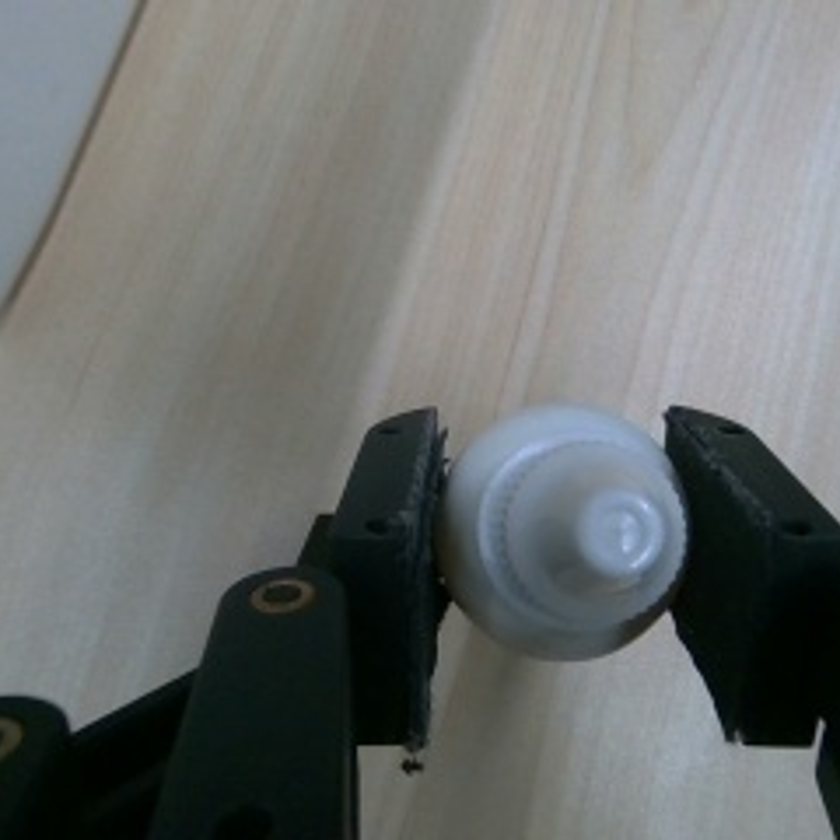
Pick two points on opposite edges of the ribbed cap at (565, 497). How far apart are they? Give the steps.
Actual size ≈ 2.9 cm
Opposite edges: (565, 404), (565, 659)
Size in pixels = 659 − 404 = 255 px
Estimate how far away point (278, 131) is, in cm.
15.5
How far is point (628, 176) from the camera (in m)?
0.16
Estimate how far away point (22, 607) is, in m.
0.14
